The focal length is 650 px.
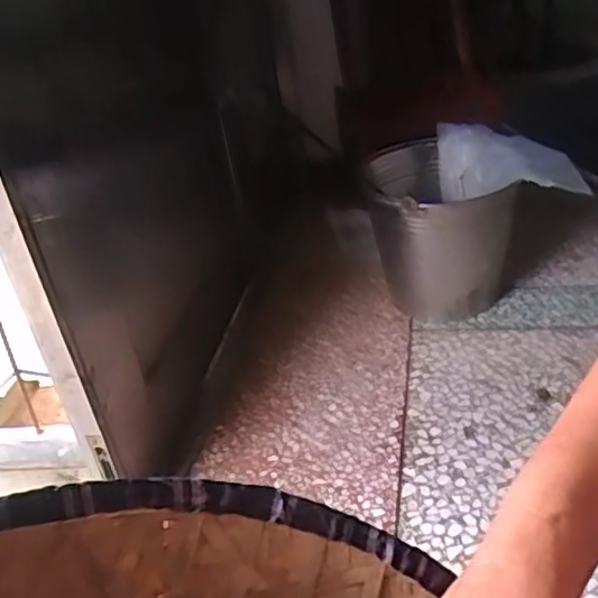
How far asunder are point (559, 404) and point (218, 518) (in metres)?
0.868

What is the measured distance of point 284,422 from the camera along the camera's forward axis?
1154 mm

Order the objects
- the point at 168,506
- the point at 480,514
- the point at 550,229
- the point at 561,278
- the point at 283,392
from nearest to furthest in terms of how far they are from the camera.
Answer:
the point at 168,506 → the point at 480,514 → the point at 283,392 → the point at 561,278 → the point at 550,229

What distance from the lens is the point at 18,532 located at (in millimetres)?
325

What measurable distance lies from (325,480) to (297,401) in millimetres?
197

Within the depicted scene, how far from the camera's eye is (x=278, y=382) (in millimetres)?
1248

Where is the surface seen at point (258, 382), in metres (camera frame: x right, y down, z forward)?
(-0.078, 0.160, 1.268)

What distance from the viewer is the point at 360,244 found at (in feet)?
5.001

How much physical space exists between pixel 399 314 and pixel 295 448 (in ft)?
1.353

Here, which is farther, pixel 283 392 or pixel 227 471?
pixel 283 392

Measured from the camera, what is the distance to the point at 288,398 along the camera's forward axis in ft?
3.949

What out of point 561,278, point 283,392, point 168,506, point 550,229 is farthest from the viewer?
point 550,229

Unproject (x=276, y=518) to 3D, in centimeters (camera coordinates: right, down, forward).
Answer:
(-1.3, 12.6, 37.7)

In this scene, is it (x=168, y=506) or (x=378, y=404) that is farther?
(x=378, y=404)

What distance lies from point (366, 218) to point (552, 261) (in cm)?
42.5

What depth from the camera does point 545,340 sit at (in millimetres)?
1253

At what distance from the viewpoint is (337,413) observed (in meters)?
1.160

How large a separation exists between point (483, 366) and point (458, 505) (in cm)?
32.4

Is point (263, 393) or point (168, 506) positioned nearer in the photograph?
point (168, 506)

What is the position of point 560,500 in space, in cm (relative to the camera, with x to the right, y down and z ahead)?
(11.1, 8.6, 28.1)

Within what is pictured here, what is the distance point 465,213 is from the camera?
1141mm

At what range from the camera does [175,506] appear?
364 millimetres

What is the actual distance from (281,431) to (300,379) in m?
0.137
